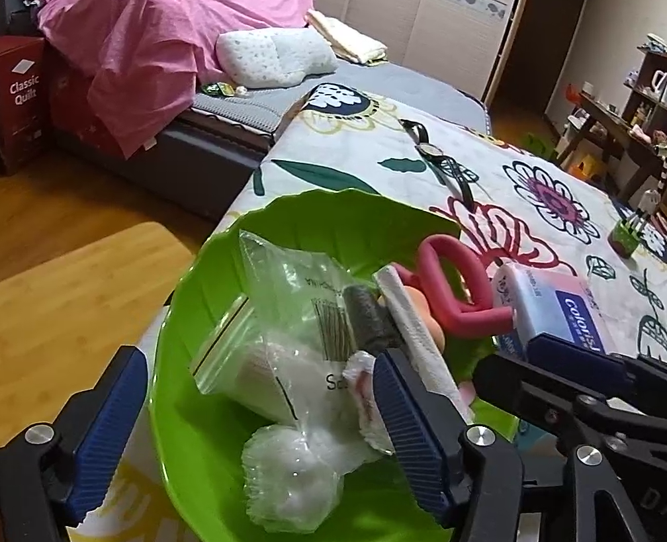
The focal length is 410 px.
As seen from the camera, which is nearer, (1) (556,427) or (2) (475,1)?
(1) (556,427)

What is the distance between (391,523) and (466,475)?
10.2 cm

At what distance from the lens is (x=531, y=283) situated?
24.7cm

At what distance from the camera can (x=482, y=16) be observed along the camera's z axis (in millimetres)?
2929

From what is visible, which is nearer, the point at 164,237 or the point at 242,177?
the point at 164,237

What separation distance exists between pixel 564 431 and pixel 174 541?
15.1cm

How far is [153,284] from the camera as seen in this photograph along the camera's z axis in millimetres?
758

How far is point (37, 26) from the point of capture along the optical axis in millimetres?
1104

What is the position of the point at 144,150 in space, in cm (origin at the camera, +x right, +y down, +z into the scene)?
(-64.8, -42.0, 126.4)

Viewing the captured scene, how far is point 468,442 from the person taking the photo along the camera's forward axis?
8.0cm

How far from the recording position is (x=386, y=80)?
78.92 inches

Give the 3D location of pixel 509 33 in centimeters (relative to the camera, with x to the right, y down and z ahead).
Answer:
(167.5, -202.9, 294.2)

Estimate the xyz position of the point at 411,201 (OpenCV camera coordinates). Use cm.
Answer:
(7.3, -6.2, 36.4)

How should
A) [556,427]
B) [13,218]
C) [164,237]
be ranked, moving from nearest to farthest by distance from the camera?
[556,427] < [164,237] < [13,218]

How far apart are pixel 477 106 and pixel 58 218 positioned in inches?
87.77

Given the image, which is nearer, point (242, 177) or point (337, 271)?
point (337, 271)

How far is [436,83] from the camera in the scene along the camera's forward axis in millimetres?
2280

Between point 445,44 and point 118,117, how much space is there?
10.075ft

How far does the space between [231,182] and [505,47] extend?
3127 mm

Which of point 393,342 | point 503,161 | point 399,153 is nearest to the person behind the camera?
point 393,342

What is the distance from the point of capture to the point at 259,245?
0.169 meters

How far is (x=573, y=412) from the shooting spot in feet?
0.363

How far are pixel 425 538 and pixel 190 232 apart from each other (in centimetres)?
128.8
